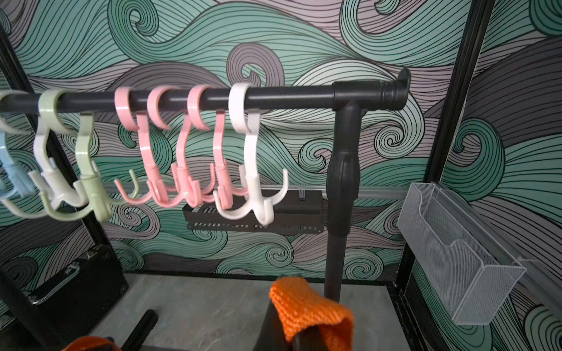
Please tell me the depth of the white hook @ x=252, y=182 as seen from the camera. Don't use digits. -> twenty-one centimetres
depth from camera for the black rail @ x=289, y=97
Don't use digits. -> eighteen centimetres
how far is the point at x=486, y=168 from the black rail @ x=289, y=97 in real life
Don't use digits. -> fifty-two centimetres
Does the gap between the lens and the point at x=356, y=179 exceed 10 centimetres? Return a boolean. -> true
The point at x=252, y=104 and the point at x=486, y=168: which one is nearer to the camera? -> the point at x=252, y=104
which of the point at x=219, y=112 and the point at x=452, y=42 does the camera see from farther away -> the point at x=452, y=42
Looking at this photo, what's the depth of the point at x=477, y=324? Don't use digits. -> thirty-nine centimetres
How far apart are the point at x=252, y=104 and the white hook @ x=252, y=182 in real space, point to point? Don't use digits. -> eight centimetres
